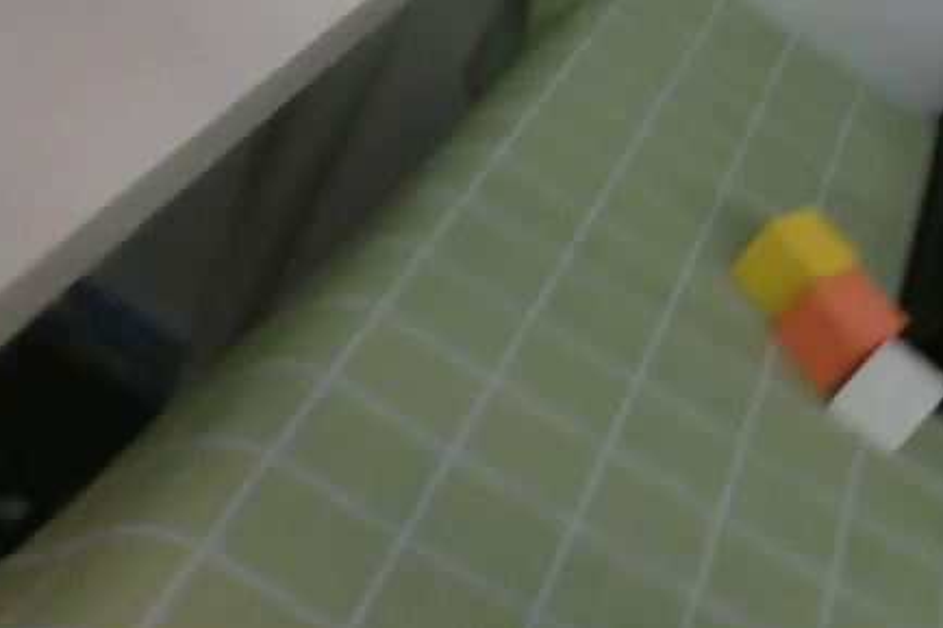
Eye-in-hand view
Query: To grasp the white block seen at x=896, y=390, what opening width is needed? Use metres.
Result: About 0.04 metres.
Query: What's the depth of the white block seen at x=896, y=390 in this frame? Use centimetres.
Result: It's 55 centimetres away.
